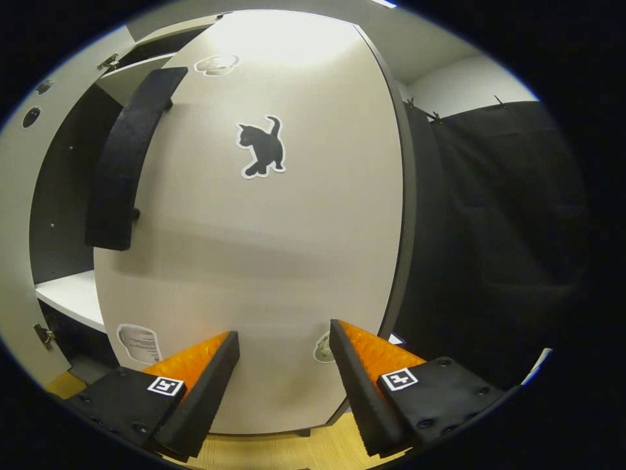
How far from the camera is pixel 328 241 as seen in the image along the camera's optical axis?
15.3 cm

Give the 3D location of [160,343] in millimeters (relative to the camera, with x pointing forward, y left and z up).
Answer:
(113, 120, -103)

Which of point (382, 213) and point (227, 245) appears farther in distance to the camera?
point (382, 213)

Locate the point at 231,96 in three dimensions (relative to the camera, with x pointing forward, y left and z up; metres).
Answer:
(0.127, 0.061, 0.135)

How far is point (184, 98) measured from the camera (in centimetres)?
11.5

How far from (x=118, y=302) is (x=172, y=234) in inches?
3.34

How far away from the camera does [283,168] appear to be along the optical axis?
142mm

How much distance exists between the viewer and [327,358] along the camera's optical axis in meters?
0.16

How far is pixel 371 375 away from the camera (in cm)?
7.4

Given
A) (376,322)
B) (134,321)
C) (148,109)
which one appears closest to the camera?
(148,109)

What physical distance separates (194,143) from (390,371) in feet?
0.66

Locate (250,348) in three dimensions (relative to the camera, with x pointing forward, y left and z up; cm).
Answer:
(13.8, 4.6, -10.5)

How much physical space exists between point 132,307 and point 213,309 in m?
0.07

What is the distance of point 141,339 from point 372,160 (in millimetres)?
264

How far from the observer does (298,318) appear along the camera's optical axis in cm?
14.9

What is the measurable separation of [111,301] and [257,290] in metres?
0.13

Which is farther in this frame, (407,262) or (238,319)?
(407,262)

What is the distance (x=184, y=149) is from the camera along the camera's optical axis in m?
0.12

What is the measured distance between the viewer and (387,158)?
168 millimetres

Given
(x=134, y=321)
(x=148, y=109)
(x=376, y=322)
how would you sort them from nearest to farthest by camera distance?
(x=148, y=109)
(x=134, y=321)
(x=376, y=322)

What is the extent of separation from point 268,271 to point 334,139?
0.422 ft

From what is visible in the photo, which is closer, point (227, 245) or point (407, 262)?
point (227, 245)

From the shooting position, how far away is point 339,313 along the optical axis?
15.9 centimetres
